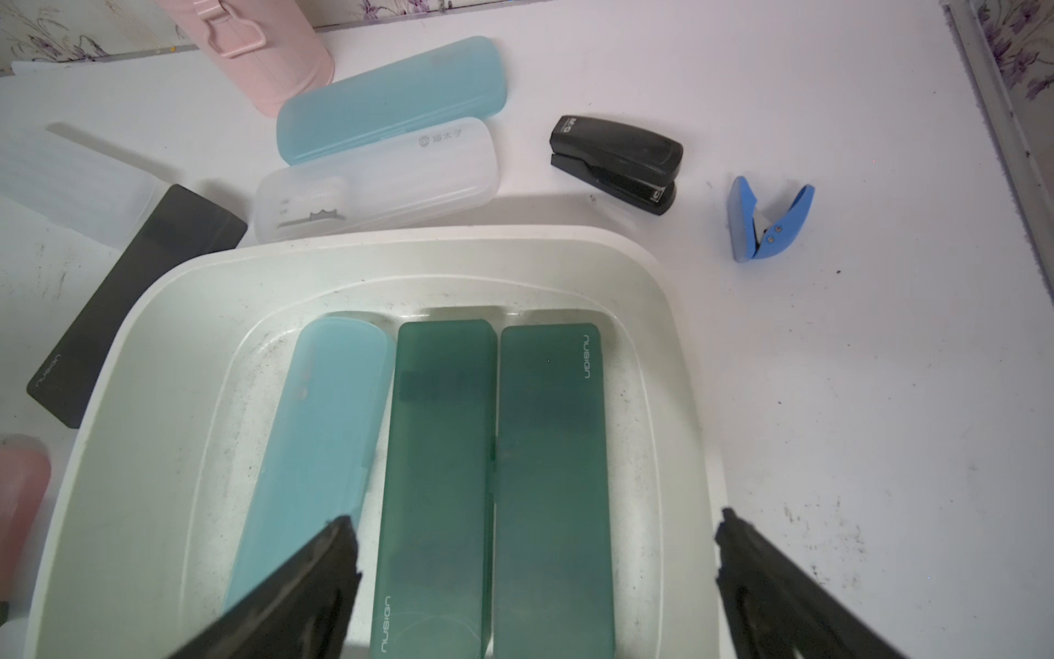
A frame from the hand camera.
How long is it, the black stapler seen at x=623, y=158? Give it in centimeters. Reply in plain English.
Lengthwise, the black stapler seen at x=623, y=158 comes in at around 10.1 cm.

So how far is the black stapler seen at x=623, y=158 from the blue clip seen at x=763, y=239? Give it in centimeters. Reply in plain English.
The blue clip seen at x=763, y=239 lies at a distance from the black stapler seen at x=623, y=158 of about 11.1 cm.

Estimate depth: the black stapler seen at x=623, y=158. Give it in centimeters. Reply in plain English.
The camera sees the black stapler seen at x=623, y=158 at a depth of 26.7 cm.

Say which is nearer to the lens: the blue clip or the light teal case seen at x=441, y=85. Reply in plain English.
Between the light teal case seen at x=441, y=85 and the blue clip, the nearer to the camera turns out to be the blue clip.

